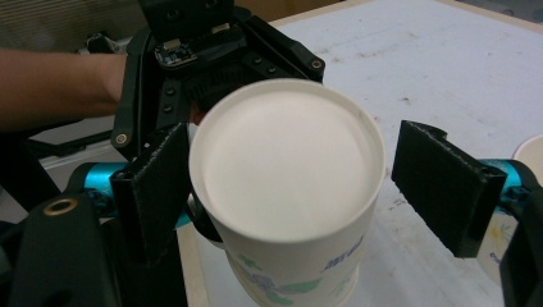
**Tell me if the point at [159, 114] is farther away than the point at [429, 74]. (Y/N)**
N

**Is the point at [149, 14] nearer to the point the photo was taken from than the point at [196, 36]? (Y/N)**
Y

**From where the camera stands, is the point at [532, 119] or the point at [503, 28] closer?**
the point at [532, 119]

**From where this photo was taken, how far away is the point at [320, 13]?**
543 mm

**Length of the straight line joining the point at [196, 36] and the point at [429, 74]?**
308 mm

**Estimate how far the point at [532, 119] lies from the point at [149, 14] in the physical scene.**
342 mm

